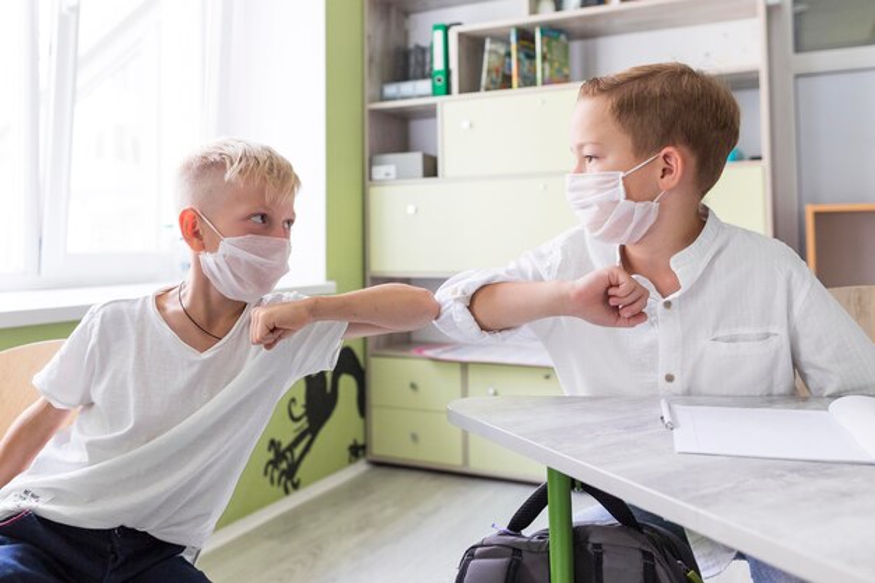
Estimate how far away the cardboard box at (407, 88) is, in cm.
315.6
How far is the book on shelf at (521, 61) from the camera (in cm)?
292.8
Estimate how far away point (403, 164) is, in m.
3.13
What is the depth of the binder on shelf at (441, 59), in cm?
305.9
